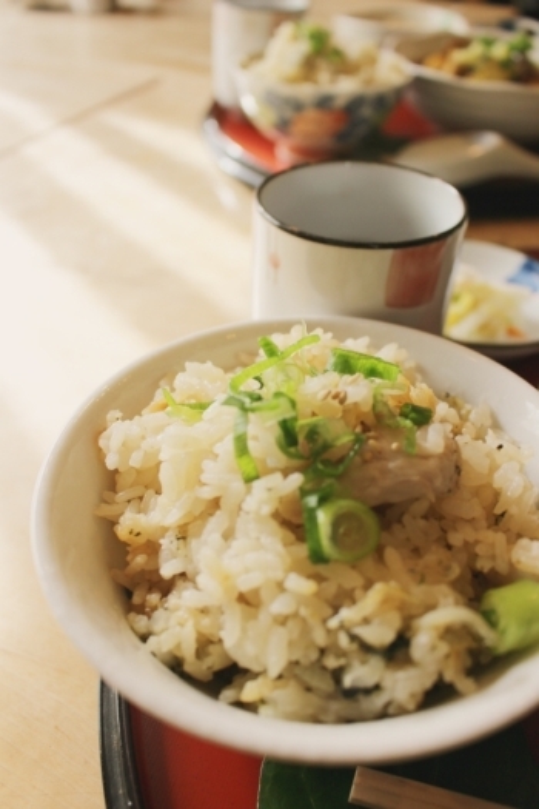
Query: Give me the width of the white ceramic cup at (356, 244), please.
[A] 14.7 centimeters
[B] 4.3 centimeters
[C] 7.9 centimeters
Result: [C] 7.9 centimeters
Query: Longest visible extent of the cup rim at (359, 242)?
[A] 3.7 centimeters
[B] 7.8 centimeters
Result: [B] 7.8 centimeters
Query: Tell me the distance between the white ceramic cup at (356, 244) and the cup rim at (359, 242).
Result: 0.3 centimeters.
